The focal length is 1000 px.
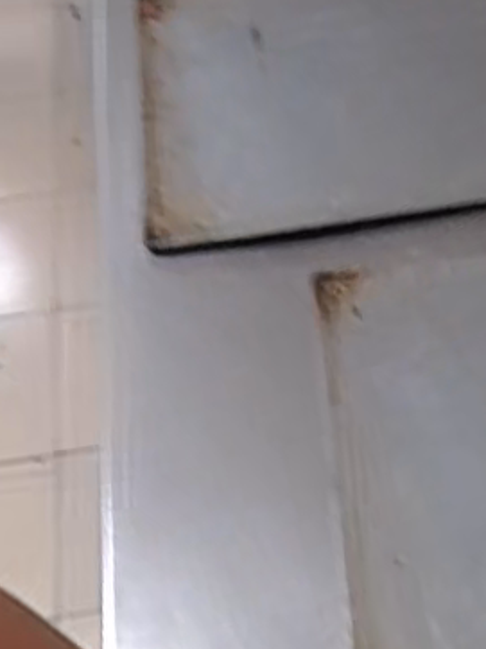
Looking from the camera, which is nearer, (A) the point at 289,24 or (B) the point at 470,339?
(B) the point at 470,339

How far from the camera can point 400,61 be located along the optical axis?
892mm

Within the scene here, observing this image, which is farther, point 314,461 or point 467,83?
point 467,83

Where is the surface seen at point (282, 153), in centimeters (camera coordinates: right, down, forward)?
(3.3, -13.8, 82.2)

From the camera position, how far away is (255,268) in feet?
2.370

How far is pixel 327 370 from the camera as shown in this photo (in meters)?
0.651

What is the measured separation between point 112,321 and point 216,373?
101 millimetres

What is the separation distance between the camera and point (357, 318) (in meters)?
0.671

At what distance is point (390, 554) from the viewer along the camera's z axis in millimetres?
561

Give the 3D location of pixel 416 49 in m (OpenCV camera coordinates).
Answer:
(0.155, -0.244, 0.894)

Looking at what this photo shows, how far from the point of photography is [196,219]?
29.32 inches

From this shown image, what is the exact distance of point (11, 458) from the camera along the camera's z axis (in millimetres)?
1644

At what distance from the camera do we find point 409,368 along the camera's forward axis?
25.38 inches

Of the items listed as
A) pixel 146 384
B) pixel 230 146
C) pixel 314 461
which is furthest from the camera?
pixel 230 146

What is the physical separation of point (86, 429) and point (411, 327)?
1038 mm

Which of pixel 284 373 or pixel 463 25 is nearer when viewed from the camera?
pixel 284 373

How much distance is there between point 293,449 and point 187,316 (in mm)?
141

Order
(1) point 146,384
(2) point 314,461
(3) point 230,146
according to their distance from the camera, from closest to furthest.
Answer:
(2) point 314,461 < (1) point 146,384 < (3) point 230,146

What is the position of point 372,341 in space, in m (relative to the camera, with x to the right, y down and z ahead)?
(0.086, 0.011, 0.660)

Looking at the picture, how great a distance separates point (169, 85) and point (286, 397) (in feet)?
1.087

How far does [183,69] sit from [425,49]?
0.217 meters

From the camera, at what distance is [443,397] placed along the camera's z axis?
2.067ft

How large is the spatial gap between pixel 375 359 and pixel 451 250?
10.9 centimetres
